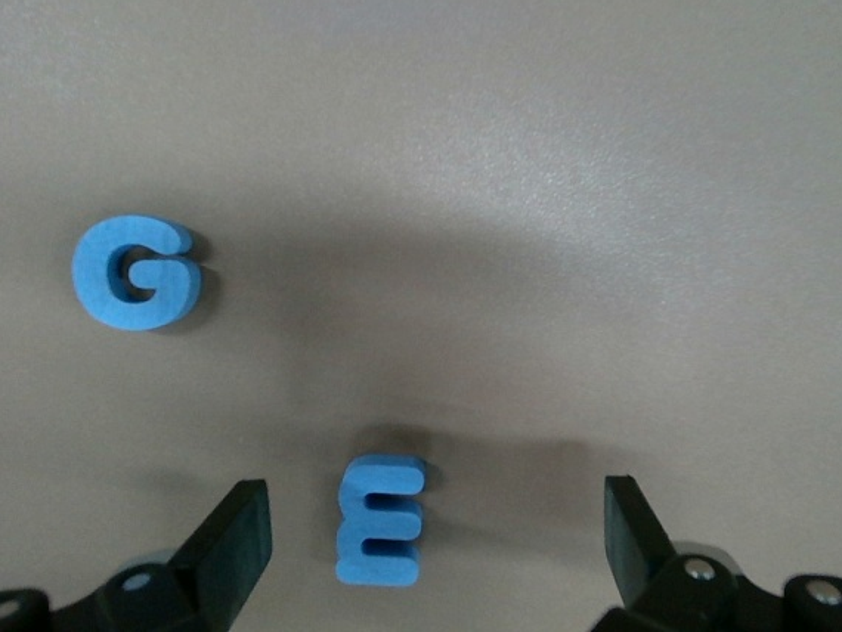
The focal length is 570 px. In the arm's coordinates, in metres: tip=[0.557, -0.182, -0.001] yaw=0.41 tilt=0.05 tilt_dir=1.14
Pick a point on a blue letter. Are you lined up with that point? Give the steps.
Blue letter: at (172, 276)
Spot straight below the gripper: (438, 478)
Offset right in the picture ≈ -0.071 m
Offset up in the picture ≈ 0.062 m
Picture right, in the arm's axes = (cos(yaw), sin(yaw)) = (cos(0.41), sin(0.41)) = (0.917, 0.399)
Picture up, in the arm's axes = (-sin(yaw), cos(yaw)) = (-0.399, 0.917)
Move = offset right × picture right + offset up × picture up = -0.071 × (0.917, 0.399) + 0.062 × (-0.399, 0.917) = (-0.090, 0.029) m
Goal = tip + move = (0.557, -0.182) + (-0.090, 0.029) = (0.467, -0.153) m
Distance to move = √((-0.090)² + 0.029²) = 0.095 m
Lined up (within 0.02 m)? 0.095 ≥ 0.02, so no
